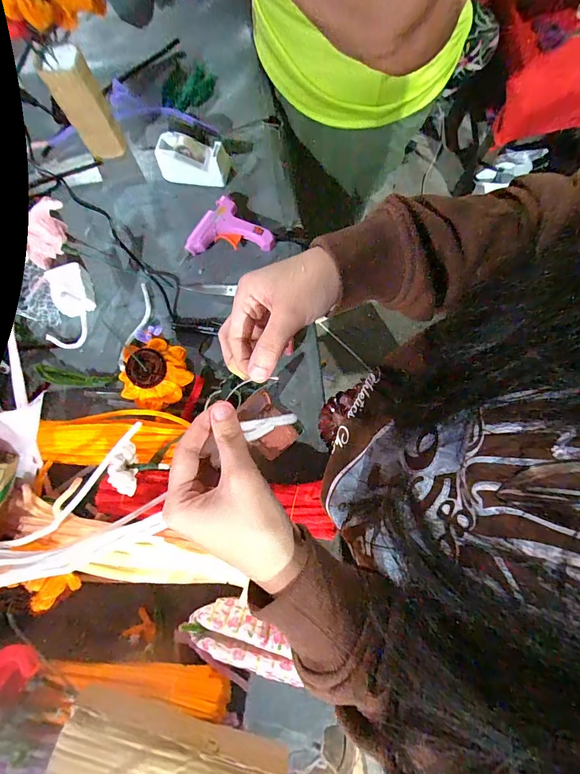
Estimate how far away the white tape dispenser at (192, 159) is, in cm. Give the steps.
Edges: (154, 153), (230, 170)
Real span: about 11.7 cm
Span in the image = sqrt((230 - 154)^2 + (170 - 153)^2) = 78 px
Focal length: about 370 px
Depth = focal length * real span / span in the image = 370 * 11.7 / 78 = 55.5 cm
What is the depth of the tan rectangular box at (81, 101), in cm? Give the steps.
Edges: (50, 48), (119, 157)
Real span: about 18.0 cm
Span in the image = sqrt((119 - 50)^2 + (157 - 48)^2) = 129 px
Depth = focal length * real span / span in the image = 370 * 18.0 / 129 = 51.6 cm
